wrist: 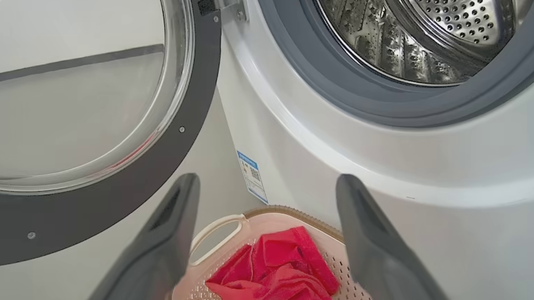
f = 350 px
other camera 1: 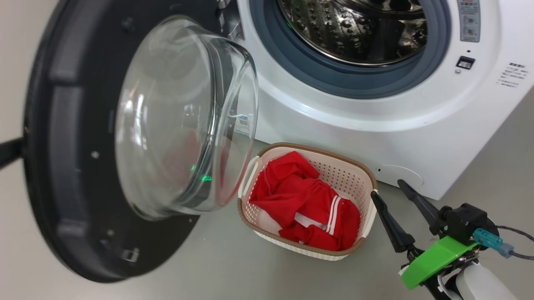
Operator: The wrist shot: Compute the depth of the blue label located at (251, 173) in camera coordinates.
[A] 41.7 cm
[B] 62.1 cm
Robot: [B] 62.1 cm
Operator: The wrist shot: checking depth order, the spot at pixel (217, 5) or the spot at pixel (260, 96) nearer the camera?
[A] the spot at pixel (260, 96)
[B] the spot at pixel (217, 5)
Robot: [B] the spot at pixel (217, 5)
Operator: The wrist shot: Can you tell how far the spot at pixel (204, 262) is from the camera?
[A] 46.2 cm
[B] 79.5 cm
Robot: [A] 46.2 cm
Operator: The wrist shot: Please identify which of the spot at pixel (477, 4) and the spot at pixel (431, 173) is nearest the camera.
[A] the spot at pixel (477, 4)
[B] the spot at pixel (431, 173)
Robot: [B] the spot at pixel (431, 173)
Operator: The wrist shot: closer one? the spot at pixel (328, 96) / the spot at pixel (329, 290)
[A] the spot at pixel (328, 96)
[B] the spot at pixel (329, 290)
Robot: [A] the spot at pixel (328, 96)
